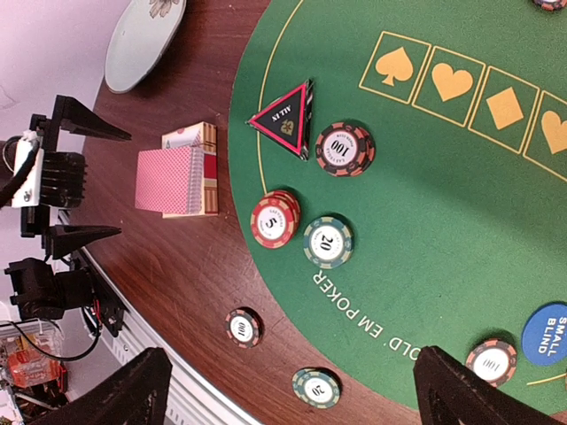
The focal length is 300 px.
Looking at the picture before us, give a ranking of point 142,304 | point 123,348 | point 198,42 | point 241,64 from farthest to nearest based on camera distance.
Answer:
1. point 123,348
2. point 142,304
3. point 198,42
4. point 241,64

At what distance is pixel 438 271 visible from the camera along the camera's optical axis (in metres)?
0.192

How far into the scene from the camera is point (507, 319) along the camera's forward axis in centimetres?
16.5

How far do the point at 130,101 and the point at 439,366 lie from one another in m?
0.459

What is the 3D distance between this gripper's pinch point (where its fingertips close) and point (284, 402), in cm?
21.0

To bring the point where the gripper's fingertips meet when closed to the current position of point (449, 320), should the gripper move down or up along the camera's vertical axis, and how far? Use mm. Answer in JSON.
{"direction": "down", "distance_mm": 26}

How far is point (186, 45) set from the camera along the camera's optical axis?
32.3 centimetres

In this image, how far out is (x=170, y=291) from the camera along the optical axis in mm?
327

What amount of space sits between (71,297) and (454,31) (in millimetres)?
564

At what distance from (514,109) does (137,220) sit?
16.35 inches

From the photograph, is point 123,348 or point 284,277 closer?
point 284,277

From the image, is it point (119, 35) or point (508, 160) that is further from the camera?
point (119, 35)

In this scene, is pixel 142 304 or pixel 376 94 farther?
pixel 142 304

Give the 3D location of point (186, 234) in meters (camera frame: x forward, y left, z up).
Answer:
(0.313, 0.109, -0.026)

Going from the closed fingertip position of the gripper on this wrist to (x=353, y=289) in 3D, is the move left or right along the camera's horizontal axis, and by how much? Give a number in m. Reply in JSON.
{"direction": "right", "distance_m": 0.049}

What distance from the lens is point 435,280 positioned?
7.60 inches

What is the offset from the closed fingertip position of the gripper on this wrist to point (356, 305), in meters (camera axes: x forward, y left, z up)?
(0.129, -0.052, -0.019)

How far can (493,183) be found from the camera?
0.174 meters

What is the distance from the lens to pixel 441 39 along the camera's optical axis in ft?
0.611

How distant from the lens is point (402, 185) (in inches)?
8.09

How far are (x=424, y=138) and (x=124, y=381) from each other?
0.219 meters

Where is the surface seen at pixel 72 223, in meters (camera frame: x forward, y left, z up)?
(0.481, 0.419, -0.026)

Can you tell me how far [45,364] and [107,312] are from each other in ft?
1.534

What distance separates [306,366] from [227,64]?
0.308m

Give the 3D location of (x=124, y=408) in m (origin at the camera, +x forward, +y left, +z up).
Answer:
(0.066, 0.048, -0.058)

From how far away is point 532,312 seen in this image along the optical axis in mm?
155

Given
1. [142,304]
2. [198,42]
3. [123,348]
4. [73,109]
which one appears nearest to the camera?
[73,109]
